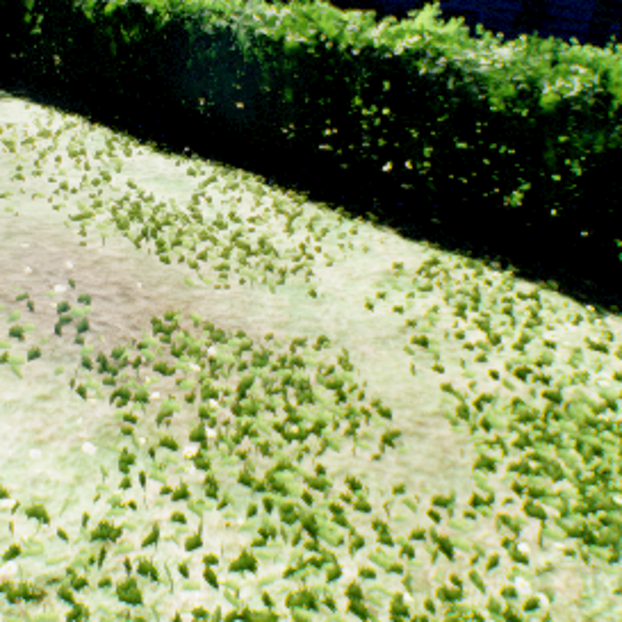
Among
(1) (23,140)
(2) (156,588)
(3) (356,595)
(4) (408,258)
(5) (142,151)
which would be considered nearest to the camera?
(2) (156,588)

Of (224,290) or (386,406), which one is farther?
(224,290)

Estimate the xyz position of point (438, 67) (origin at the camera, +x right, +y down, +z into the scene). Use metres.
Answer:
(1.59, -3.14, 9.46)

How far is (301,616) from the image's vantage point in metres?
3.58

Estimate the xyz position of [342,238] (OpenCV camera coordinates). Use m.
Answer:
(0.32, -0.85, 8.44)

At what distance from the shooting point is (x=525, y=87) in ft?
29.6

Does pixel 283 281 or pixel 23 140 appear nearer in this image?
pixel 283 281

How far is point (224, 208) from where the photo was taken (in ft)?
28.2

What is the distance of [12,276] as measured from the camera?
5.85m

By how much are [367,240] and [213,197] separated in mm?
1921

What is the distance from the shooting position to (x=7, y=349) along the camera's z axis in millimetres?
4885

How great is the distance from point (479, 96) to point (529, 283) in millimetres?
2419

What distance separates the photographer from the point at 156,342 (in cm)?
539

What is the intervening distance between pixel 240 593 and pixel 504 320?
4489 millimetres

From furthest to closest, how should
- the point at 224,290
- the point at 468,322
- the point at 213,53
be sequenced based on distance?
the point at 213,53
the point at 468,322
the point at 224,290

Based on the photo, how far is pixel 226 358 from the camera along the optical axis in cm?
543

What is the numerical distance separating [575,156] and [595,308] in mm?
1980

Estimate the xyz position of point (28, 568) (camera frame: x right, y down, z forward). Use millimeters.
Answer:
(-1325, 1184, 3453)

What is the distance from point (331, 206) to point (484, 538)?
5571 millimetres

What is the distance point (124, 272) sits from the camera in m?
6.41

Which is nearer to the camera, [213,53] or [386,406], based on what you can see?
[386,406]

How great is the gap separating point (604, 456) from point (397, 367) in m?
1.41

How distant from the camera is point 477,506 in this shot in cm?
467
